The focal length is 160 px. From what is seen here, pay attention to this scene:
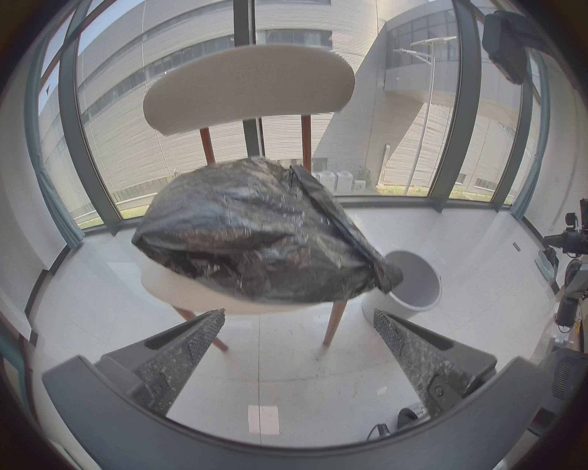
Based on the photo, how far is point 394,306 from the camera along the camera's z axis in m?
0.376
